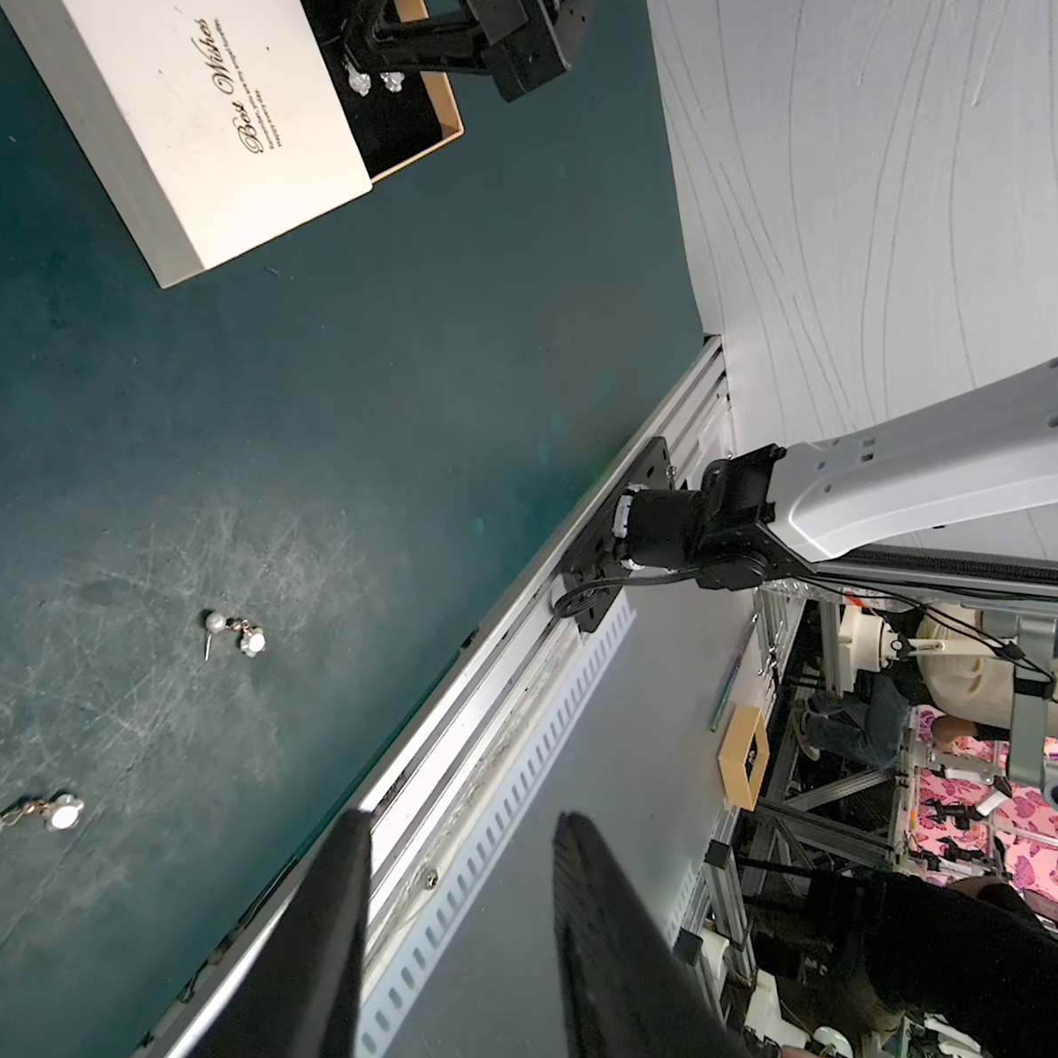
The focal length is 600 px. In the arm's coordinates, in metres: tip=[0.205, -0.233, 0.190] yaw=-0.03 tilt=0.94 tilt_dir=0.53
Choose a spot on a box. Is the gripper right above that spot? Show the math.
Box: pixel (195, 94)
Spot straight below the gripper: (80, 655)
Offset right in the picture ≈ 0.025 m
Offset up in the picture ≈ 0.180 m
Picture right, in the arm's axes = (cos(yaw), sin(yaw)) = (cos(-0.03), sin(-0.03)) = (1.000, -0.030)
Picture up, in the arm's axes = (-sin(yaw), cos(yaw)) = (0.030, 1.000)
Move = offset right × picture right + offset up × picture up = 0.025 × (1.000, -0.030) + 0.180 × (0.030, 1.000) = (0.030, 0.179) m
Goal = tip + move = (0.205, -0.233) + (0.030, 0.179) = (0.235, -0.054) m
Distance to move = √(0.030² + 0.179²) = 0.181 m
Lined up (within 0.02 m)? 0.181 ≥ 0.02, so no
